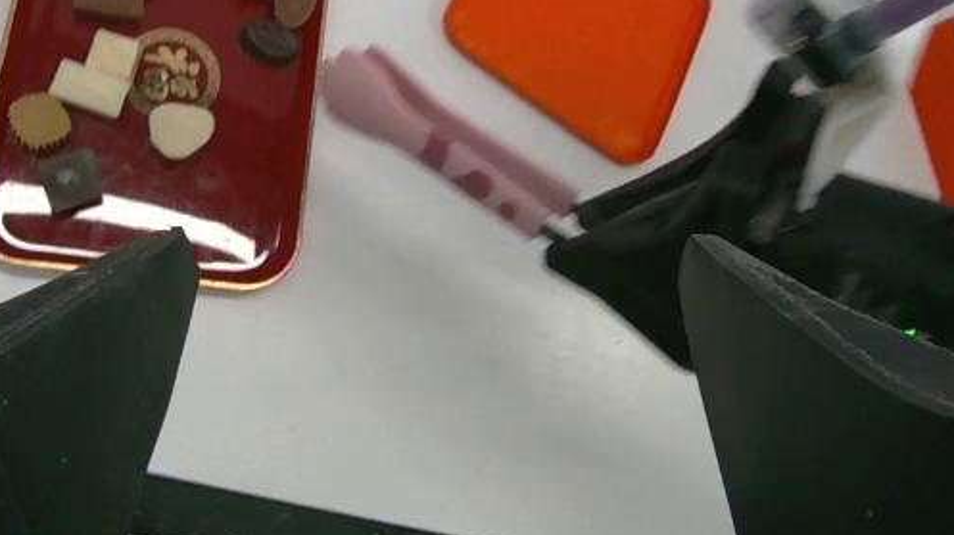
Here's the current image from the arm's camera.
Would the chocolate at (265, 35) appear on the left or right if this photo were shown mirrored?

Right

Which edge of the chocolate at (265, 35), right or left as the camera sees it, should a person grab to hold it at the end farthest from the gripper?

Left

